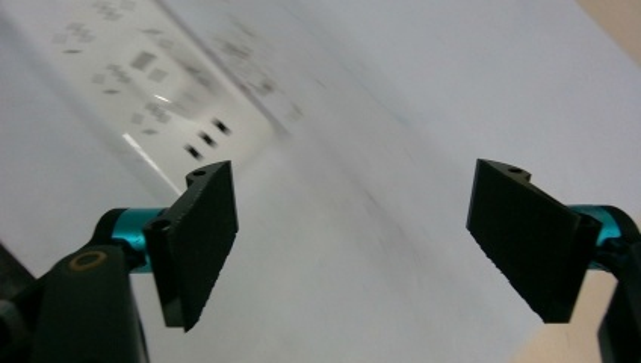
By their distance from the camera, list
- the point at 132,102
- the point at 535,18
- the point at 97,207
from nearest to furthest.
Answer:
the point at 132,102, the point at 97,207, the point at 535,18

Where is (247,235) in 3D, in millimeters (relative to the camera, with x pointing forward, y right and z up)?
(269, -60, -44)

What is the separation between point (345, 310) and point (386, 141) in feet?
0.478

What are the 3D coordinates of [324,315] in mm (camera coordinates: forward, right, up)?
(269, 4, -110)

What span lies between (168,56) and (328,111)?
0.131 m

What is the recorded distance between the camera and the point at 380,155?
0.280m

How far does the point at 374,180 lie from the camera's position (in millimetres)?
279

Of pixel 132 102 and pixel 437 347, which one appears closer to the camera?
pixel 132 102

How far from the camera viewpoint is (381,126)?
282 mm

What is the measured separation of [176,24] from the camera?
250 mm

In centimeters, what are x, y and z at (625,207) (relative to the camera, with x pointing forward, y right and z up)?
(29.2, 27.3, -2.4)

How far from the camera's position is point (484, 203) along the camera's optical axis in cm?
9.9

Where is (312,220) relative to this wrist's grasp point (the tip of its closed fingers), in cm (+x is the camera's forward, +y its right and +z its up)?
(16.1, -1.5, -2.6)

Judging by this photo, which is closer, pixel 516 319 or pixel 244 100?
pixel 244 100

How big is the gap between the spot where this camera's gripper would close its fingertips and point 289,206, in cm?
16.5

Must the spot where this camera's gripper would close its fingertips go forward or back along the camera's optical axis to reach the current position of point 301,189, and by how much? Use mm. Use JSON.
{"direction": "forward", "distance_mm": 162}

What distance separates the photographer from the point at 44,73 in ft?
0.879

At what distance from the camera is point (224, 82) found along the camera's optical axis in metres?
0.248

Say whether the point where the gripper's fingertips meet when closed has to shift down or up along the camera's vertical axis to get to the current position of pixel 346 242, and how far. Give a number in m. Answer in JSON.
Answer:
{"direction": "down", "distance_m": 0.045}

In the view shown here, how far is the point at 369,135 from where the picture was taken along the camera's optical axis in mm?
281

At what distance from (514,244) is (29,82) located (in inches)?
13.95

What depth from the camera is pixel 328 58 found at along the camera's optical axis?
283 mm

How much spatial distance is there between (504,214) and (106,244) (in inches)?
3.92

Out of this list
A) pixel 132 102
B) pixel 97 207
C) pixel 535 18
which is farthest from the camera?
pixel 535 18

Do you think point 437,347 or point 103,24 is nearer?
point 103,24

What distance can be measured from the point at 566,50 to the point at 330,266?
28.9cm

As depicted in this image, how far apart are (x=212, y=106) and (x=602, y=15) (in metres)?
0.363
